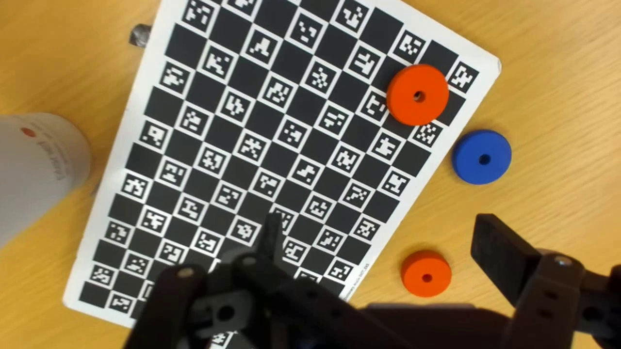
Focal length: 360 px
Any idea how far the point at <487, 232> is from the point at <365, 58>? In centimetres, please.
12.5
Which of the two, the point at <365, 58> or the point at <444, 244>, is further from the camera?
point at <444, 244>
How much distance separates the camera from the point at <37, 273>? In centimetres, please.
29.0
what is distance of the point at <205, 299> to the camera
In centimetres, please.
10.6
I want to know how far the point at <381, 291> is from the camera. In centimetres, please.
28.7
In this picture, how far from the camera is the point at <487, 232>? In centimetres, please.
14.6
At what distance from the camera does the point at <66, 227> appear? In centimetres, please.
27.5
